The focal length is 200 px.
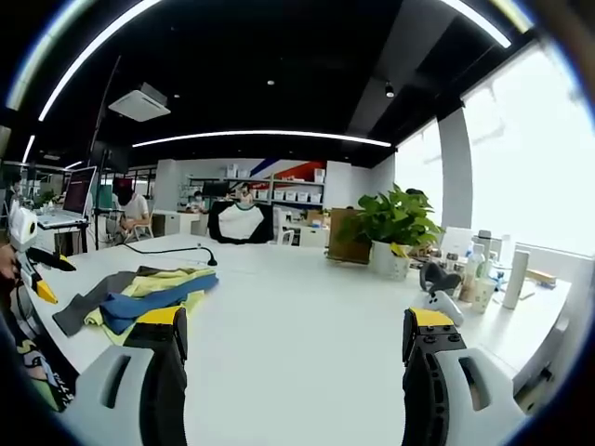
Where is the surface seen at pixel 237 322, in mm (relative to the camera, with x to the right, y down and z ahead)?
(-109, 189, 322)

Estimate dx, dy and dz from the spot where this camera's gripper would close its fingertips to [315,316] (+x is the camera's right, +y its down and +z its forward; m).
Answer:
(0.031, 0.144, 0.252)

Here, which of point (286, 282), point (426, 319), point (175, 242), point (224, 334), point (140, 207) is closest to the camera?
point (426, 319)

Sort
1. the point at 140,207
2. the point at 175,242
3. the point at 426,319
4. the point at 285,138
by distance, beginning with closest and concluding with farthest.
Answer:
1. the point at 426,319
2. the point at 175,242
3. the point at 140,207
4. the point at 285,138

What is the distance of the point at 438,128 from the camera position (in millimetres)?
2152

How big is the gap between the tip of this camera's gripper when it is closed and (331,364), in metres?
0.186

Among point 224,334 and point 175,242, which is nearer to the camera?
point 224,334

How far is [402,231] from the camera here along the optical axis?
65.3cm

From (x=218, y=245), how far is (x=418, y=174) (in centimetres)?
344.8

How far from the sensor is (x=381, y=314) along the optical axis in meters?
0.382

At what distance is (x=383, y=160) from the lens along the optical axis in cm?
461.1

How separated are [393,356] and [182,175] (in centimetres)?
692.4

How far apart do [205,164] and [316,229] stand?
14.934 feet

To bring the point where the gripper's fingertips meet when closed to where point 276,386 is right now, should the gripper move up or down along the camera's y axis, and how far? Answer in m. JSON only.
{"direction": "down", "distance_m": 0.148}

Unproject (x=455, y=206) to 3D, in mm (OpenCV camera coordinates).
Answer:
(2066, -199, 1917)

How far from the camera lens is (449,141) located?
1938 mm

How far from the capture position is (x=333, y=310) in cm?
40.7

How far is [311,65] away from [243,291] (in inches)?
107.68

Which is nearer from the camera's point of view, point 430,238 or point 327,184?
point 430,238

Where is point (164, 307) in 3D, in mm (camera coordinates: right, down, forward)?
(-253, 163, 287)

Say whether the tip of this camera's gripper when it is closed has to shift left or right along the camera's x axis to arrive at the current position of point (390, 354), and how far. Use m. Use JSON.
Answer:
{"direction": "right", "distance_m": 0.143}

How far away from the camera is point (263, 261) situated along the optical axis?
797 millimetres

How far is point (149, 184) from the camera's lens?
17.538 ft

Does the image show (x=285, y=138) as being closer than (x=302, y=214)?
No

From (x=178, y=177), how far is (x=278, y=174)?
3432mm

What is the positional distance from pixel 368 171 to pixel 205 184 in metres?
4.408

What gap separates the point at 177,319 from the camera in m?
0.084
